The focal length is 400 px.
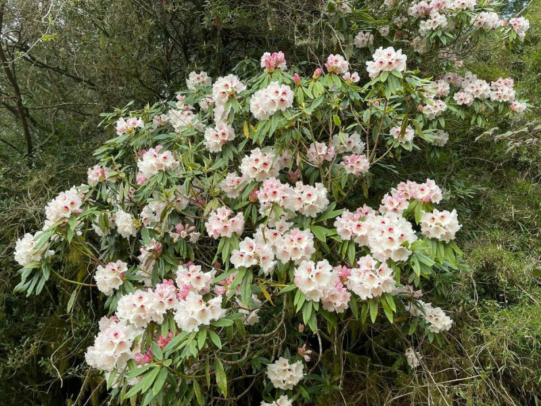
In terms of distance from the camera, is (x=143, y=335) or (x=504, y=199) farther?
(x=504, y=199)

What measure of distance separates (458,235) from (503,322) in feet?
2.22

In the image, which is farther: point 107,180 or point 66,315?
point 66,315

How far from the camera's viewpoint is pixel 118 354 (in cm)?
133

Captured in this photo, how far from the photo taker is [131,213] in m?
1.87

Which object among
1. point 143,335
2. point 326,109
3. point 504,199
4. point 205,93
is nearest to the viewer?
point 143,335

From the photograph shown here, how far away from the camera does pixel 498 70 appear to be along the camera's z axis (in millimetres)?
3096

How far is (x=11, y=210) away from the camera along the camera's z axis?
229 cm

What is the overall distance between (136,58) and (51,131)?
3.11ft

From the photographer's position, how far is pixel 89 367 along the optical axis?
2070 millimetres

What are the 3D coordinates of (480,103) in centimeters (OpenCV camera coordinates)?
(129, -61, 244)

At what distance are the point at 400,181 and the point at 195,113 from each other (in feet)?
4.14

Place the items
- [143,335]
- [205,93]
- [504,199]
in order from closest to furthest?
[143,335]
[205,93]
[504,199]

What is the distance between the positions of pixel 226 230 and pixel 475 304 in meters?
1.33

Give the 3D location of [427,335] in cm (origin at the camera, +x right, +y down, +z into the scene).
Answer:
(80, 68, 202)

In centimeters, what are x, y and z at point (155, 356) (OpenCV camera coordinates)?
(-36, 49, 127)

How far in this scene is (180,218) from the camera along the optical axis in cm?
182

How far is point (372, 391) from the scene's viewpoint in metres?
1.92

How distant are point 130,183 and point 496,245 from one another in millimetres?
1977

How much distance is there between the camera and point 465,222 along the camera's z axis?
2.43 metres

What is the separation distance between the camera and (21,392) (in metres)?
2.25

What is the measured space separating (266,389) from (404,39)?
213 centimetres
